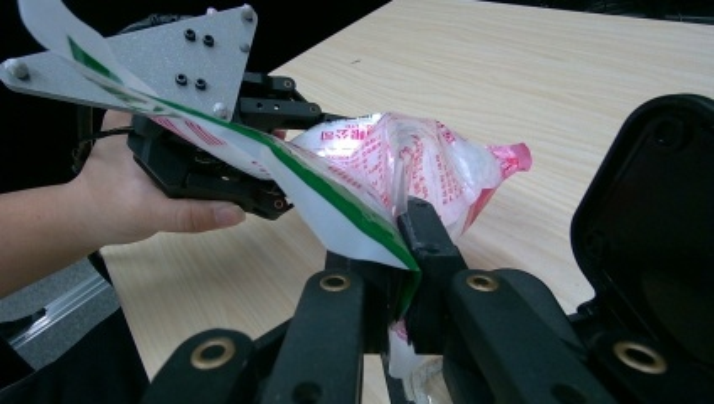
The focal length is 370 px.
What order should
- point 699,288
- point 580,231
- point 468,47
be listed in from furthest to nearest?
point 468,47
point 580,231
point 699,288

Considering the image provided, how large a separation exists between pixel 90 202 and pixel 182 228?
0.06 meters

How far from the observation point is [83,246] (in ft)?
0.77

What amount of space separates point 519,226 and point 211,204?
0.691 ft

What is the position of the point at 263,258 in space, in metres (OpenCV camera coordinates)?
(-0.076, 0.046, 0.303)

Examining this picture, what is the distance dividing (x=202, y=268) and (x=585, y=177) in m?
0.32

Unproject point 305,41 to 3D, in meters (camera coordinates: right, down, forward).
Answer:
(-0.097, -0.313, 0.705)

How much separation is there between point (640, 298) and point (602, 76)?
1.058ft

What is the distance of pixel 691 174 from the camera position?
95 millimetres

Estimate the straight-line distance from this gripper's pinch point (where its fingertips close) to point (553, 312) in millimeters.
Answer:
81

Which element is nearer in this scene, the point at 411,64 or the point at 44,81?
the point at 44,81

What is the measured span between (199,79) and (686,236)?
16.7cm

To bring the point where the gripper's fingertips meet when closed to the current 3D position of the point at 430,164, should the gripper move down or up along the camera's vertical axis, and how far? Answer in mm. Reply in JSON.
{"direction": "up", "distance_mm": 23}

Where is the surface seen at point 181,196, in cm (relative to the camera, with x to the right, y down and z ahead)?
(-9.4, -0.4, 19.7)

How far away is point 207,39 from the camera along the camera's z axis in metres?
0.15

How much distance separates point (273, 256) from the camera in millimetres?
302

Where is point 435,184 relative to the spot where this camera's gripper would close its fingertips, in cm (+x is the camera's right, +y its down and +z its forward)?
(2.1, -1.5, 2.4)

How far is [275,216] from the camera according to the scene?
0.22 metres

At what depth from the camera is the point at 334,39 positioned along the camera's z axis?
568 millimetres

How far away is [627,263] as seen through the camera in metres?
0.12

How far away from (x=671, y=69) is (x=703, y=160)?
34.6 cm

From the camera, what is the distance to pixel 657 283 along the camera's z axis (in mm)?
112

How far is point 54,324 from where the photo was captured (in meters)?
1.20

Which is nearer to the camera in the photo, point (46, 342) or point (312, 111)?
point (312, 111)

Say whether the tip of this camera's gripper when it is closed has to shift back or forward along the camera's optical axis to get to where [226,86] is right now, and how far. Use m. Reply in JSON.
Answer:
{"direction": "forward", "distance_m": 0.034}

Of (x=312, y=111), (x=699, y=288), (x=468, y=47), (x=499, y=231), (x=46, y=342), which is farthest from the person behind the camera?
(x=46, y=342)

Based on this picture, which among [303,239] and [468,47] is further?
[468,47]
